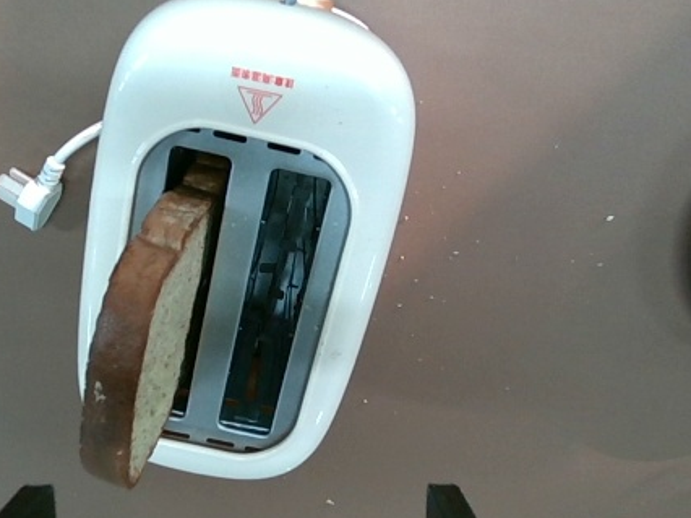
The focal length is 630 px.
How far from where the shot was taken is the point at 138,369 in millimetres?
203

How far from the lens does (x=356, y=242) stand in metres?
0.261

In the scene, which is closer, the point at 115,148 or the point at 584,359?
the point at 115,148

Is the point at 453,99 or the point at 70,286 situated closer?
the point at 453,99

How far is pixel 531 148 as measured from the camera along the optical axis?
0.417m

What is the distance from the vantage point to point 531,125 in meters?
0.412

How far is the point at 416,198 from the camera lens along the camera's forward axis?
0.426 m

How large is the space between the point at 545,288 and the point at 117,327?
33.2 centimetres

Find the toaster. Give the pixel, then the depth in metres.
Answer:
(359,107), 0.241 metres

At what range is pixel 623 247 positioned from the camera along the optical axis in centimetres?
44.6

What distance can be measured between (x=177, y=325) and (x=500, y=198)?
10.06 inches

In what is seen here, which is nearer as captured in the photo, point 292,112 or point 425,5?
point 292,112

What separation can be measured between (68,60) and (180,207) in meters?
0.205

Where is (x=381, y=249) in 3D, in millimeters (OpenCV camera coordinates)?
(15, -4, 268)

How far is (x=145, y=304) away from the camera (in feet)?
0.659

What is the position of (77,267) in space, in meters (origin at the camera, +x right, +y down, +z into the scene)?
(-0.190, 0.006, 0.428)

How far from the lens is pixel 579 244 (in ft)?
1.454

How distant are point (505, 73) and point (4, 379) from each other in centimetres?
42.0
